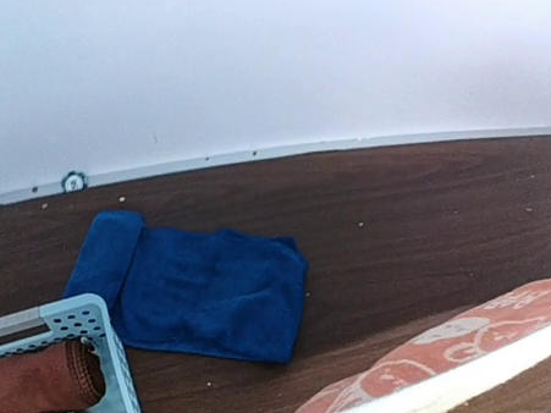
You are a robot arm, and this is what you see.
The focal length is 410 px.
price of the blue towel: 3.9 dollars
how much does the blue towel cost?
3.9 dollars
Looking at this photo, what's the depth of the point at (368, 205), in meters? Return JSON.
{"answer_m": 0.530}
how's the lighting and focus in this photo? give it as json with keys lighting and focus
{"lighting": "bright on the wall, darker on the wood surface", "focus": "slightly soft"}
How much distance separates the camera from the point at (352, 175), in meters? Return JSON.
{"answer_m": 0.566}
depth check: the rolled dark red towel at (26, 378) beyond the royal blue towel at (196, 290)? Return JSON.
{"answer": false}
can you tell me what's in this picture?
a partly rolled blue towel lies on a dark wood surface near a light blue basket holding a brownish-red rolled cloth, with a pale wall behind and an orange and white patterned item in the lower right corner.
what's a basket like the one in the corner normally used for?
it's used for holding and carrying small items or keeping them tidy.
